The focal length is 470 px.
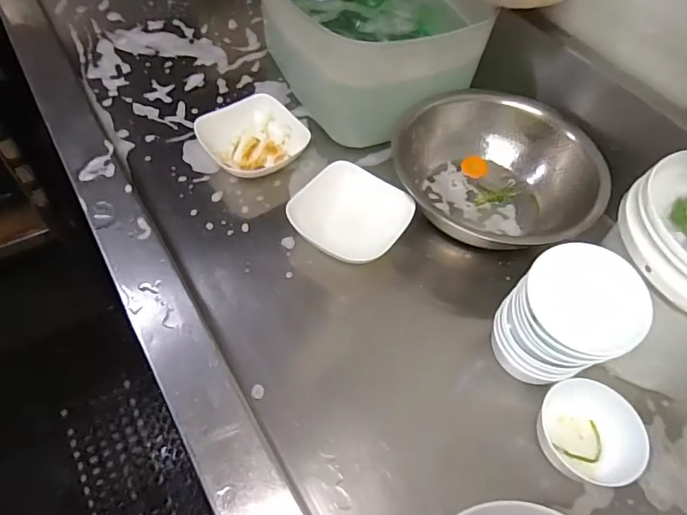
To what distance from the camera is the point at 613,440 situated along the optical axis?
50.4cm

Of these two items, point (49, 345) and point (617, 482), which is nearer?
point (617, 482)

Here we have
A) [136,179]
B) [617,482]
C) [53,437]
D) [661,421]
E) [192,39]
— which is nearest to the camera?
[617,482]

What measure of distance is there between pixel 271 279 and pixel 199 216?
14.5 cm

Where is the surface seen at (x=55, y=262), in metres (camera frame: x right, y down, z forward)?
(-0.874, 0.016, 1.419)

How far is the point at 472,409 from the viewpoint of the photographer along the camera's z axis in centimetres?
57.8

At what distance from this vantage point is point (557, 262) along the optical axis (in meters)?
0.454

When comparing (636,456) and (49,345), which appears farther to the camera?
(49,345)

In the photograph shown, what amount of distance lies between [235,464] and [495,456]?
0.295m

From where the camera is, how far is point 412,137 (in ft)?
2.307

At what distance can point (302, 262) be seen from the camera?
64.5 cm

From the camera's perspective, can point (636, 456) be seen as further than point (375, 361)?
No

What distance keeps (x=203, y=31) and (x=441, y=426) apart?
2.776ft

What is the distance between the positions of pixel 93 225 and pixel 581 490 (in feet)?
2.178

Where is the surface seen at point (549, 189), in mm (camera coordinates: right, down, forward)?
(311, -102, 704)

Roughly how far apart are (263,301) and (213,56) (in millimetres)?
525

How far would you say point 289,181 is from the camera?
0.718m

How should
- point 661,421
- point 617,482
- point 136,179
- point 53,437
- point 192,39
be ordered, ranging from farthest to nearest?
point 53,437 → point 192,39 → point 136,179 → point 661,421 → point 617,482

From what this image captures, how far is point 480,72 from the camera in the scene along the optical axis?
2.510ft

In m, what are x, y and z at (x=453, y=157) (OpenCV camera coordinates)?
(0.177, -0.160, 0.751)

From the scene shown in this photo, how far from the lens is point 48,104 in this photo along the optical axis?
73.8cm

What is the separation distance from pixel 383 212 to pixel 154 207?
1.072 ft

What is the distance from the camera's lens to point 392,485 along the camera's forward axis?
49.4 cm
